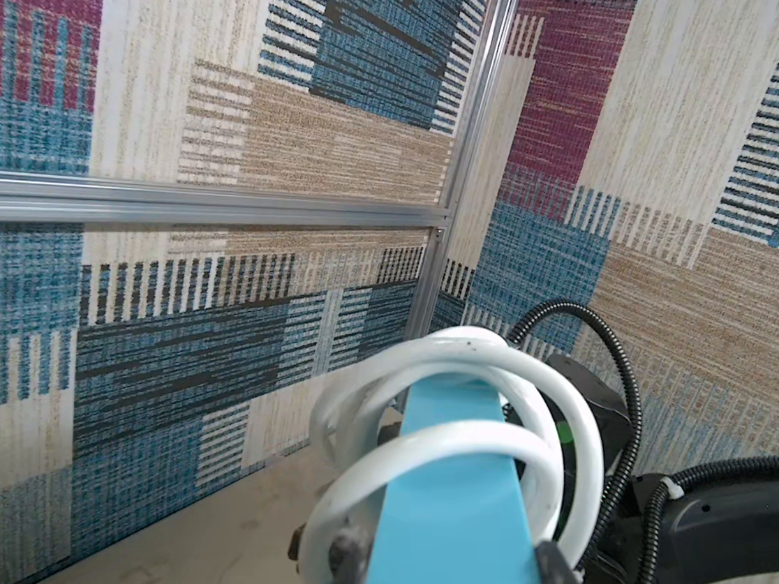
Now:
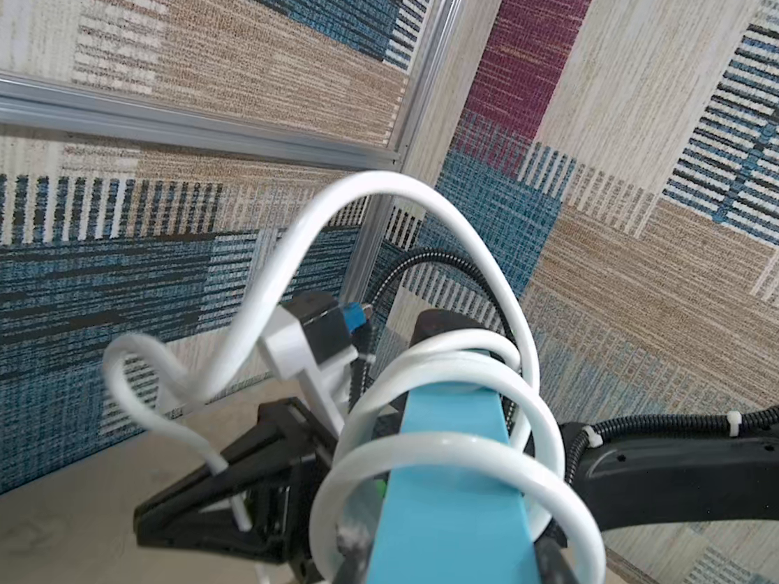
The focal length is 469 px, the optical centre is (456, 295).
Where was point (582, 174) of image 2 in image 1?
[628, 212]
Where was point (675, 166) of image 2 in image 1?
[722, 195]
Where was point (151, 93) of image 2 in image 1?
[236, 183]
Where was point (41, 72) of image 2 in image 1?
[154, 177]
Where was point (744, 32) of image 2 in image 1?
[778, 60]
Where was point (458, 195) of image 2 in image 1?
[508, 242]
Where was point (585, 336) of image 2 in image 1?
[647, 371]
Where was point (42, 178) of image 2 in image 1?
[154, 263]
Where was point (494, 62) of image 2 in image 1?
[533, 117]
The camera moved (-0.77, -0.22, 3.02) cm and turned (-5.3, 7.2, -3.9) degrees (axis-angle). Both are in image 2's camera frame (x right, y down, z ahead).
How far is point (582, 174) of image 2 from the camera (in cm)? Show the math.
Same point in image 1: (628, 212)
Lens distortion: small
Corrected for the turn = (628, 212) rotated by (5.3, -7.2, 3.9) degrees = (573, 180)
Parallax in x = 573 - 582 = -9 px, too small to triangulate
Estimated depth ≈ 70.6 cm
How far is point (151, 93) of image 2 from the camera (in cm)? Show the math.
Same point in image 1: (236, 183)
Lens distortion: small, but non-square pixels can throw off triangulation
Estimated depth ≈ 43.4 cm
